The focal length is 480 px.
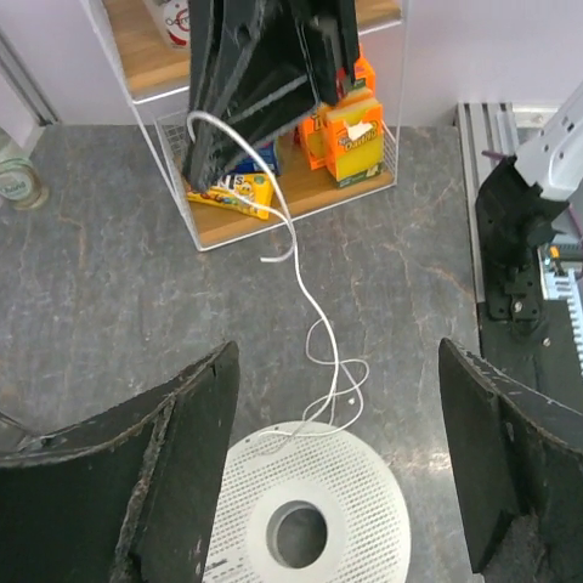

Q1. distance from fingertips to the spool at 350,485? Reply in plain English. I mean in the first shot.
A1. 326 mm.

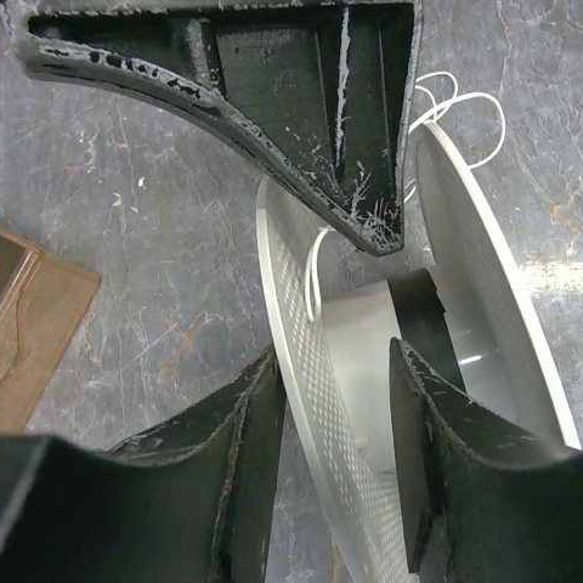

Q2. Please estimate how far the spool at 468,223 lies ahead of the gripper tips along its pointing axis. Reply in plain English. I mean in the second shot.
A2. 28 mm or so.

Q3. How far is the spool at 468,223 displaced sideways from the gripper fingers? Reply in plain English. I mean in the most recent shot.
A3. Just about 40 mm to the right.

